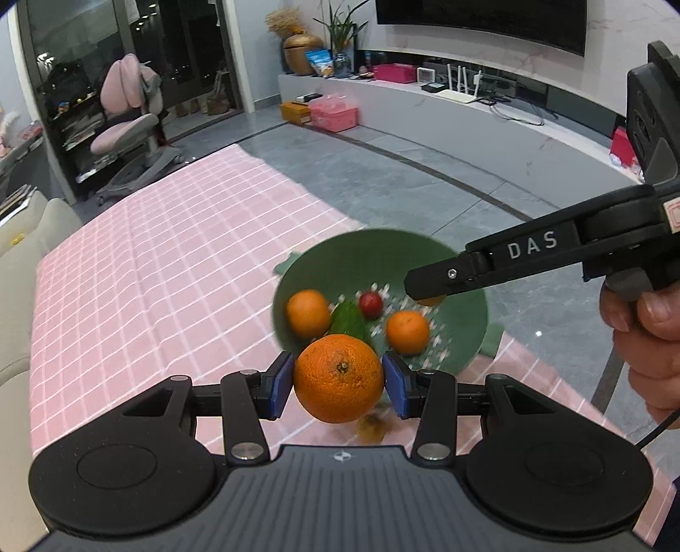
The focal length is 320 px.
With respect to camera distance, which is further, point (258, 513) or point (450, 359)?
point (450, 359)

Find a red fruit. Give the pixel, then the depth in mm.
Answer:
[371,304], 336 mm

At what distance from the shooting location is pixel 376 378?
125 mm

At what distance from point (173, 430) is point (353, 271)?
30.3 cm

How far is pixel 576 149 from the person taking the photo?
91.9 cm

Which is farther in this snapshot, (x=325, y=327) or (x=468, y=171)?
(x=468, y=171)

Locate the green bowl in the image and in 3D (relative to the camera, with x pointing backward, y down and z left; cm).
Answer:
(383,251), at (-34.5, -3.5, -4.5)

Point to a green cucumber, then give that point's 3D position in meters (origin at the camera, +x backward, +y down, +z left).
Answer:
(349, 319), at (-0.283, 0.033, -0.007)

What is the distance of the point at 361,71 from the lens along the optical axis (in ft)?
5.968

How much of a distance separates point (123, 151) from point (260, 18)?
5.197 ft

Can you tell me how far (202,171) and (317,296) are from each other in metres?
0.596

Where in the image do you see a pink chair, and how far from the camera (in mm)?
(128, 123), 1452 mm

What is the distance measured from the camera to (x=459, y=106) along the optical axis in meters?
1.261

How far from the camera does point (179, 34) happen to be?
2311mm

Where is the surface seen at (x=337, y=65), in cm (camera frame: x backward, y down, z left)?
(-179.0, -147.6, 3.2)

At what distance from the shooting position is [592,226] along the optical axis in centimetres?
7.2

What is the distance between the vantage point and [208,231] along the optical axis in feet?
1.660

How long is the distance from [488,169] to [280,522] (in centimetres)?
159.8

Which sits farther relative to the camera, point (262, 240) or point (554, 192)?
point (554, 192)

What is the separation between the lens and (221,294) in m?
0.402

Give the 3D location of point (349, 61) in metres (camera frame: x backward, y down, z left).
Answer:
(-1.793, -1.517, -0.050)

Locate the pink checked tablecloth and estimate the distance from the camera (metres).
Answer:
(149,263), 0.466 metres
